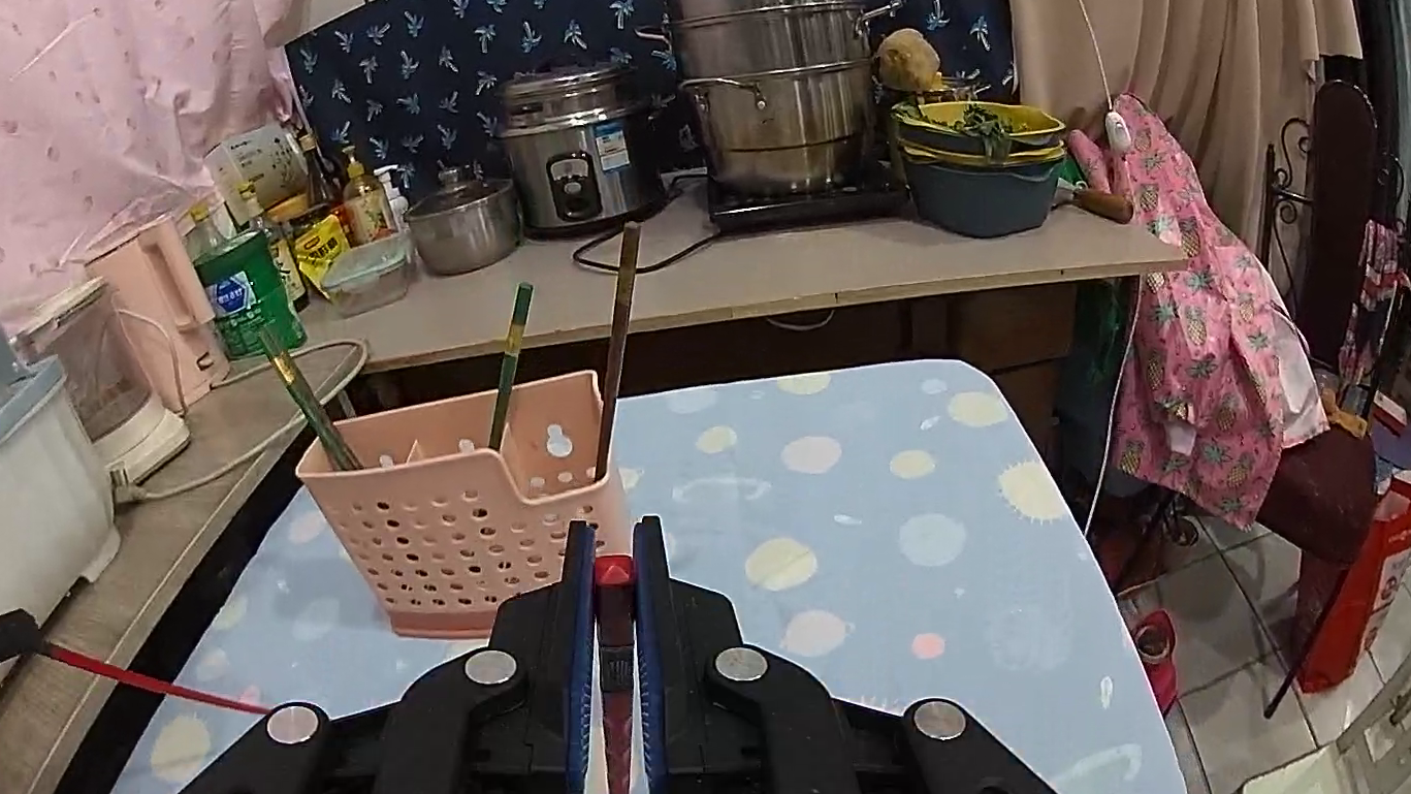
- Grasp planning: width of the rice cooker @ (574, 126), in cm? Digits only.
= 22.3
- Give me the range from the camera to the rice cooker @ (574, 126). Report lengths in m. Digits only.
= 0.893
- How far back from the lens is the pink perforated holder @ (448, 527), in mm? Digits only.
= 353
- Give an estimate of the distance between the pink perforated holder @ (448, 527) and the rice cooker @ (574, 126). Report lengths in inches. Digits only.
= 28.0
